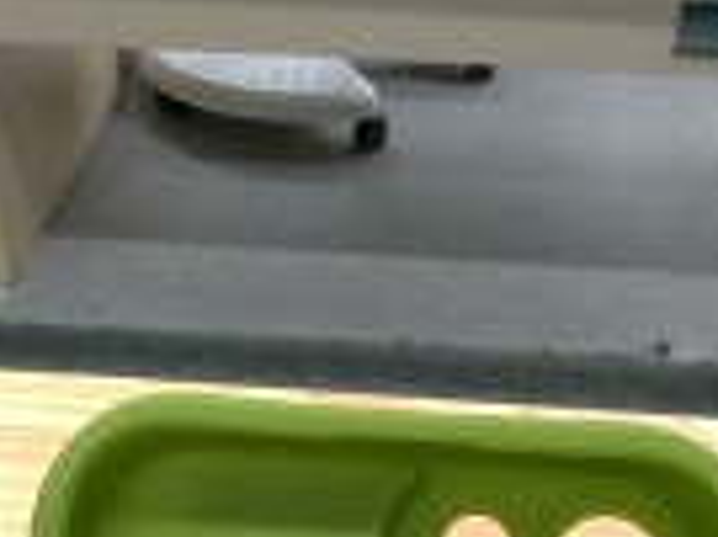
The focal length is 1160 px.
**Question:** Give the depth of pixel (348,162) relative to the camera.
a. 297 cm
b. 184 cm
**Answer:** b

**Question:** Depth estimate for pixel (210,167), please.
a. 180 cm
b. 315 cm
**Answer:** a

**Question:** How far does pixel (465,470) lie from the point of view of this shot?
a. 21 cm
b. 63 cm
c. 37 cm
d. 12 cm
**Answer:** d

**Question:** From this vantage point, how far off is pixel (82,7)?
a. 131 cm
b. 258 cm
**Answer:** a

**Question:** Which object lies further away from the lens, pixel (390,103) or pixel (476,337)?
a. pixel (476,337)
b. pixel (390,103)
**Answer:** b

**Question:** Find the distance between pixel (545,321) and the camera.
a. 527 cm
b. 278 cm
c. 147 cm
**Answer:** c

